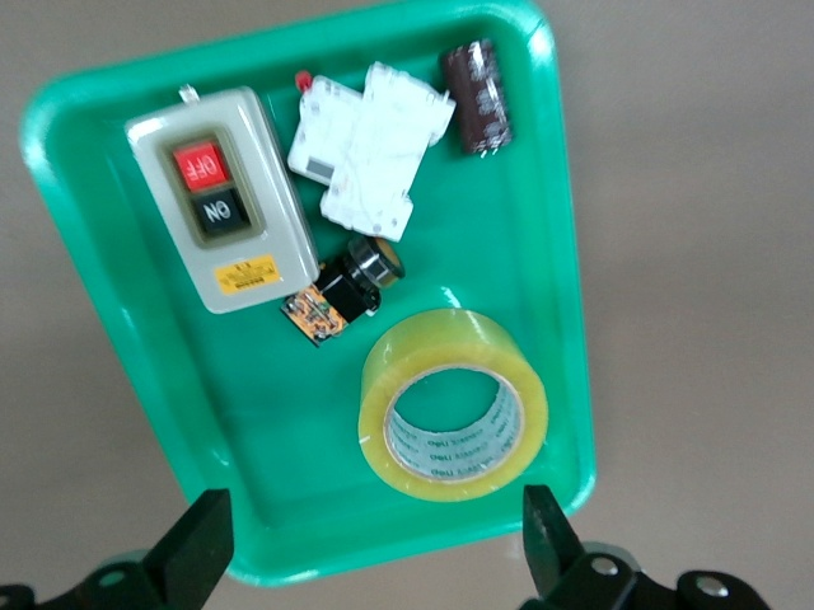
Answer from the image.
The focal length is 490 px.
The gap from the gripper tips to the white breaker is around 16.2 cm.
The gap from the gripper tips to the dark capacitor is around 19.0 cm.
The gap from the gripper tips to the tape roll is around 17.8 cm.
